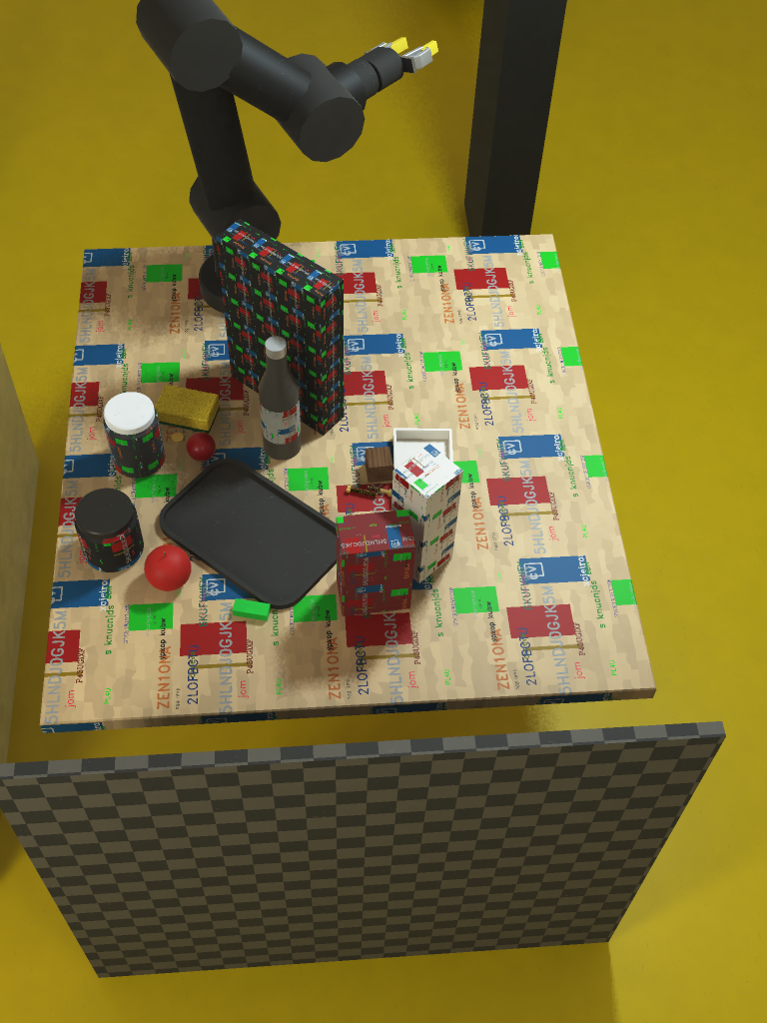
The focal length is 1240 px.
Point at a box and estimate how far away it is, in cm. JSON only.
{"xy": [375, 561], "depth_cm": 167.0}
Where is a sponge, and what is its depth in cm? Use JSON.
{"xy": [187, 409], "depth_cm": 195.1}
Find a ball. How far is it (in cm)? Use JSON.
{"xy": [201, 447], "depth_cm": 189.7}
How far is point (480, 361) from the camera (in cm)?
207.0
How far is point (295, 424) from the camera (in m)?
1.882
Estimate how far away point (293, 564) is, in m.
1.819
